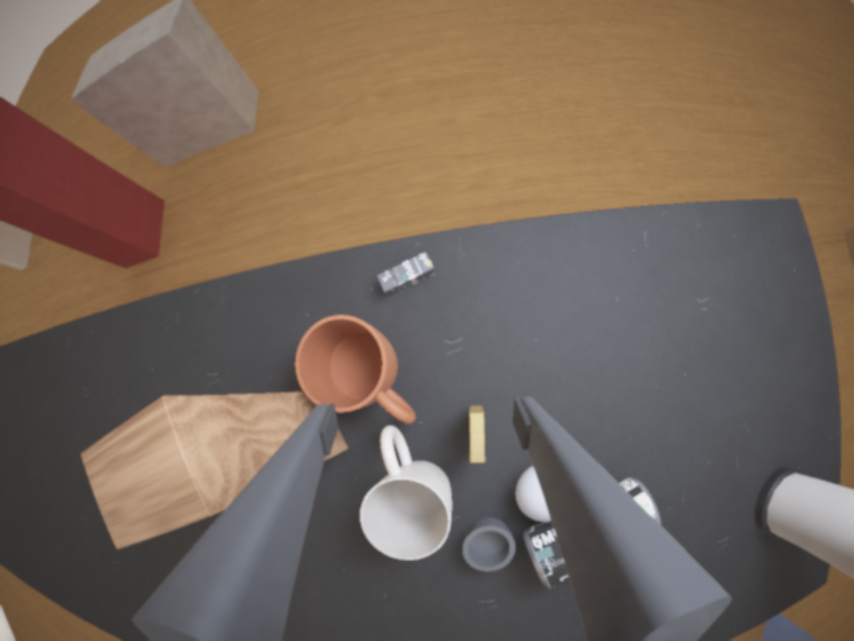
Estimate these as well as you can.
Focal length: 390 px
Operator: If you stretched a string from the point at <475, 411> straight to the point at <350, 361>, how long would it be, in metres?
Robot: 0.149 m
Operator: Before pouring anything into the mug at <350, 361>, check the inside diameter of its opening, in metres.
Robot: 0.077 m
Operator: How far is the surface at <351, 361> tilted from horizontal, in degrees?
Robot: 0 deg
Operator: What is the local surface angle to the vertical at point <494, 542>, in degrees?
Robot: 89 deg
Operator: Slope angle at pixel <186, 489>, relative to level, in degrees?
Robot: 0 deg
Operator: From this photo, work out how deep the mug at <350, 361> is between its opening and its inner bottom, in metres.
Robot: 0.068 m
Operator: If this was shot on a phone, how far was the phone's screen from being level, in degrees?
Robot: 11 deg
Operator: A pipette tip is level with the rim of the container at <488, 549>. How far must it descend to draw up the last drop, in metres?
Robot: 0.024 m
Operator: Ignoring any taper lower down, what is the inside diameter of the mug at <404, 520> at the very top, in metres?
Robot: 0.070 m
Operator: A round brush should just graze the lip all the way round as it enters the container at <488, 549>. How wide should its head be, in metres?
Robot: 0.040 m
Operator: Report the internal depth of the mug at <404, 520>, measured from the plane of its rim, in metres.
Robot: 0.089 m
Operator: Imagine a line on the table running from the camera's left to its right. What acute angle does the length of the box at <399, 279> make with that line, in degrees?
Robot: 25 deg
